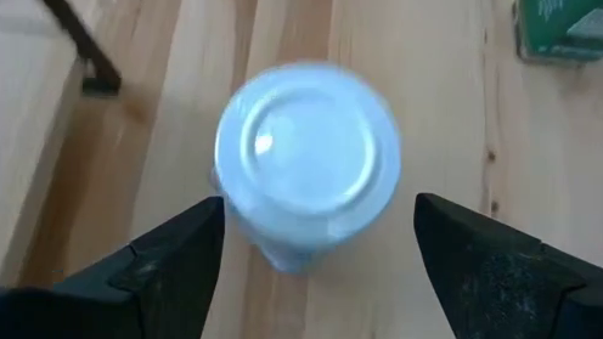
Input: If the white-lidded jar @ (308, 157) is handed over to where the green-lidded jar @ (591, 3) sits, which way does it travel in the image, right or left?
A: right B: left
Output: A
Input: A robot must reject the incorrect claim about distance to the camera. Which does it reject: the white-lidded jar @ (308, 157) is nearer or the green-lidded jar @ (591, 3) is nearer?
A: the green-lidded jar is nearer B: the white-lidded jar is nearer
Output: A
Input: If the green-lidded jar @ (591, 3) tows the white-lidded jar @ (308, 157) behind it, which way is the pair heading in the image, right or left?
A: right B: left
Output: A
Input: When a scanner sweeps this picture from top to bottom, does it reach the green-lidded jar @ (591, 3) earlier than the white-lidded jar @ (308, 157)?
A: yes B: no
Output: A
